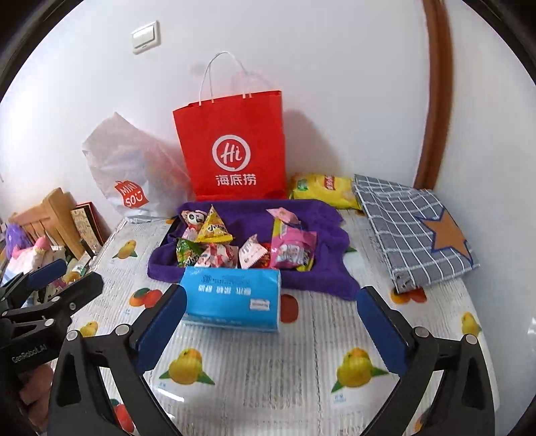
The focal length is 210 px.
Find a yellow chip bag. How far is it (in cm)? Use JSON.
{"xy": [214, 232], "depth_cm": 37.3}
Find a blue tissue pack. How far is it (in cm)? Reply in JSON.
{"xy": [224, 297], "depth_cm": 26.5}
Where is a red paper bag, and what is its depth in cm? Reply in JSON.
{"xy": [231, 140], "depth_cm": 39.0}
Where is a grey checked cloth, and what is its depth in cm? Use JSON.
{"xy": [395, 209], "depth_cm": 45.1}
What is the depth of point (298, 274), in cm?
31.6
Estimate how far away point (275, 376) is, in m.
0.23
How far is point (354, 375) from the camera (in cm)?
21.3
